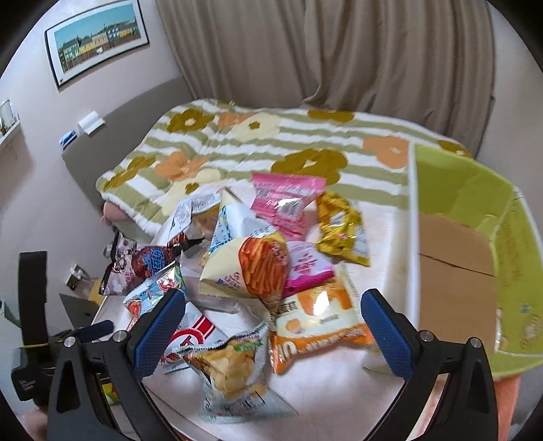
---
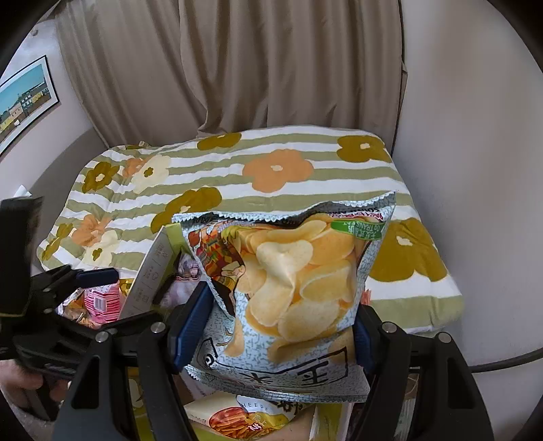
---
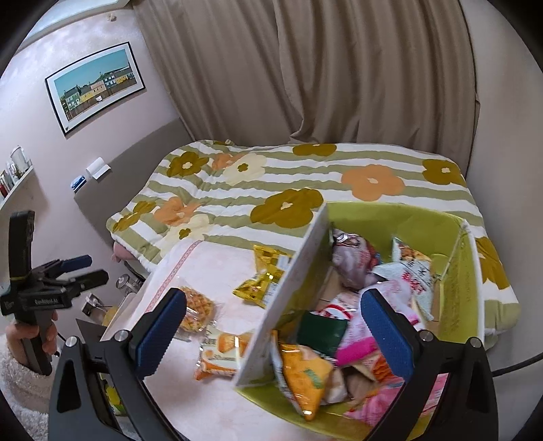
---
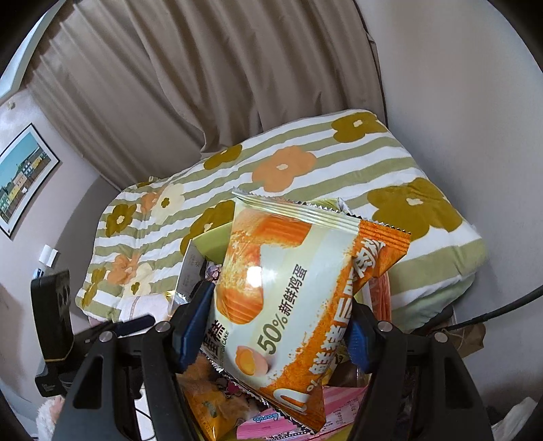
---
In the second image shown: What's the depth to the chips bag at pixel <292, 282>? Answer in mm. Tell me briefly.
70 mm, roughly.
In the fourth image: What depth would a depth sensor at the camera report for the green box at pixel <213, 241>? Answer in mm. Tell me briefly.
323 mm.
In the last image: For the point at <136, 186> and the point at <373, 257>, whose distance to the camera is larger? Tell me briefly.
I think the point at <136, 186>.
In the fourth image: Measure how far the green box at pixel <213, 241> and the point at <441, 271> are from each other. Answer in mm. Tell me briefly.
The distance is about 469 mm.
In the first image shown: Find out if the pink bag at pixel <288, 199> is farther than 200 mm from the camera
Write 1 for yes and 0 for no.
1
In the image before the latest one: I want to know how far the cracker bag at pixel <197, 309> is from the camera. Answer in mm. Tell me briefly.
Maybe 344 mm.
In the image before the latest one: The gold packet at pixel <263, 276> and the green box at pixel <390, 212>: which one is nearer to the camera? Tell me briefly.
The green box is closer.
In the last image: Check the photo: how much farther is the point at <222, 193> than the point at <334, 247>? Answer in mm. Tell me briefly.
866 mm behind.
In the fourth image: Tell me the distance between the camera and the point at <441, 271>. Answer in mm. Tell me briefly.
Close to 340 mm.
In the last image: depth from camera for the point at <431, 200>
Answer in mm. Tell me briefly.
I'd estimate 435 mm.
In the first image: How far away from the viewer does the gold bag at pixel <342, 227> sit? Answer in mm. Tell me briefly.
Around 283 mm.
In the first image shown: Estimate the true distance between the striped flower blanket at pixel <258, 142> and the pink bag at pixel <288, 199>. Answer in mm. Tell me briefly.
I'd say 751 mm.
